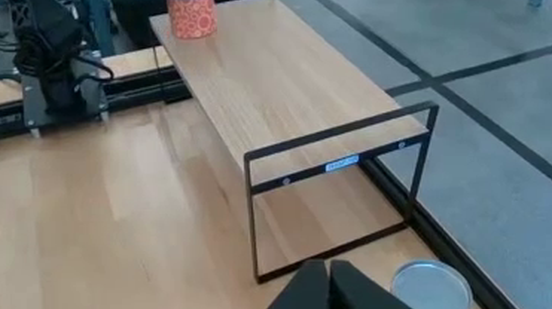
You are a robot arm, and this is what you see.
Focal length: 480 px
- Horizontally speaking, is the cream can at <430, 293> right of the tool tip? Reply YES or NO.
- YES.
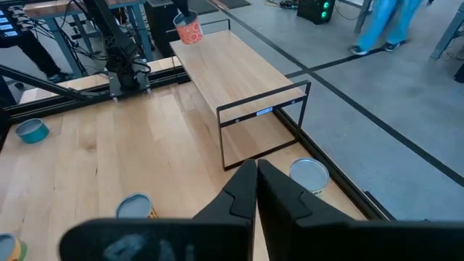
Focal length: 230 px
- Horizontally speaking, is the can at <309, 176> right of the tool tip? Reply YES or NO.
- YES.
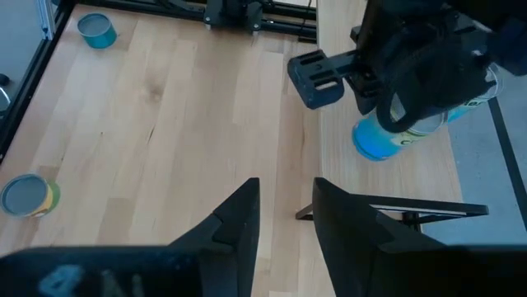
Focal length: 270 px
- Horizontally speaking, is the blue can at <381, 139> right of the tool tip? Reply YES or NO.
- YES.
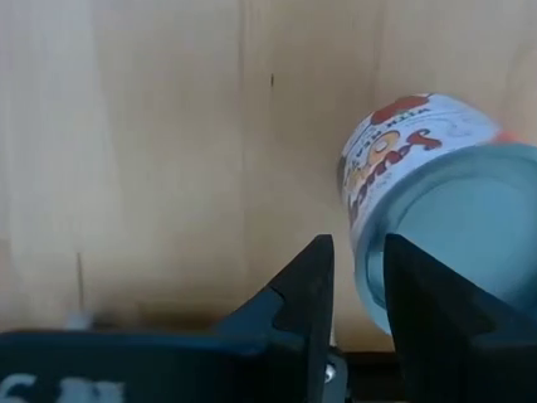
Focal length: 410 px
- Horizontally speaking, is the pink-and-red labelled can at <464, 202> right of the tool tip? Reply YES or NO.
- YES.
